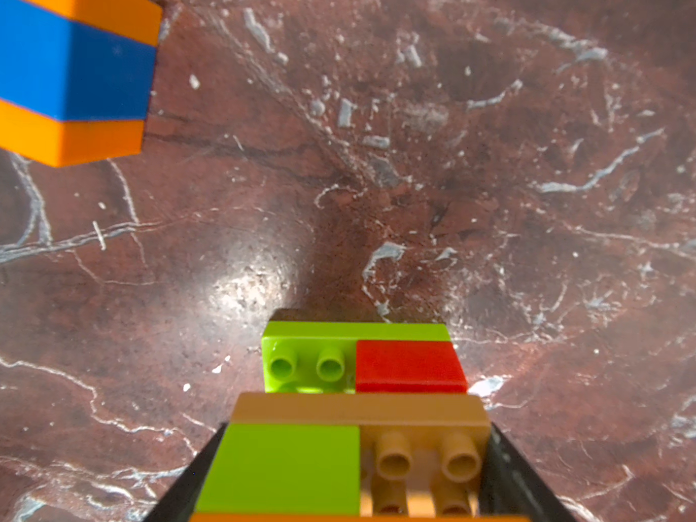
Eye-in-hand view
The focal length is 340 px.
If you convert top-origin pixel y to y-up coordinates using y' = height - y, which has the smaller y', the lego block seen at column 280, row 467 or the green square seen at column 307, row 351?
[a] the green square
[b] the lego block
b
Pulled directly away from the camera, would the green square lead the way ahead of the lego block seen at column 280, row 467?
[a] yes
[b] no
a
Considering only the green square and the lego block seen at column 280, row 467, is the green square in the foreground or the background?
[a] the background
[b] the foreground
a
